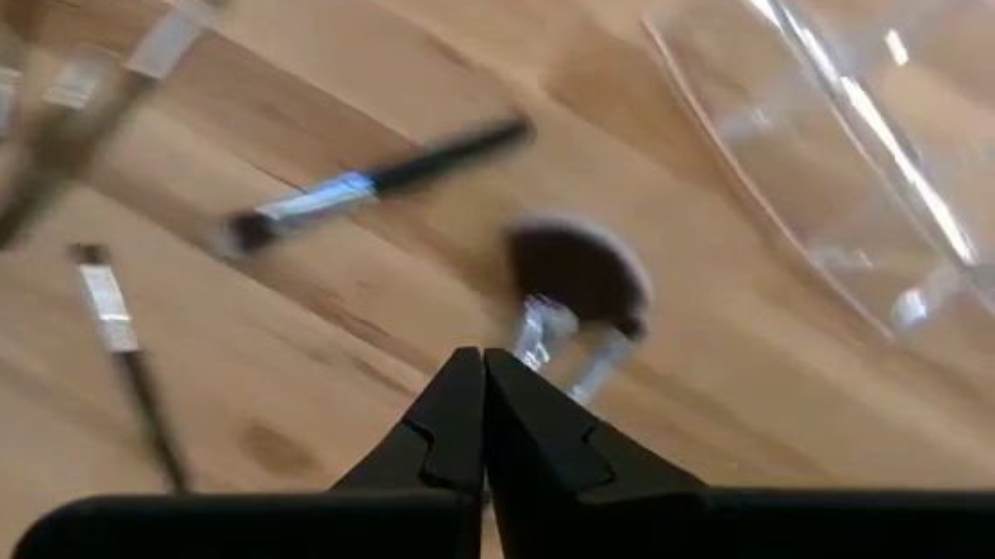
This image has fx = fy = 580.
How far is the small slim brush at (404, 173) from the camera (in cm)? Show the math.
Actual span ≈ 14.6 cm
Opposite edges: (212, 244), (533, 127)
Apparent span = √((533 − 212)² + (244 − 127)²) = 342 px
Depth = focal length × actual span / apparent span = 580 × 14.6 / 342 = 24.8 cm
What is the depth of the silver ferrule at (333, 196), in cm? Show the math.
Actual span ≈ 4.5 cm
Opposite edges: (273, 220), (371, 182)
Apparent span = √((371 − 273)² + (220 − 182)²) = 105 px
Depth = focal length × actual span / apparent span = 580 × 4.5 / 105 = 24.9 cm
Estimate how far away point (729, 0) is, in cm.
24.1
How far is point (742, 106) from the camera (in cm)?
24.5
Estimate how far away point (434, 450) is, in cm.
6.6
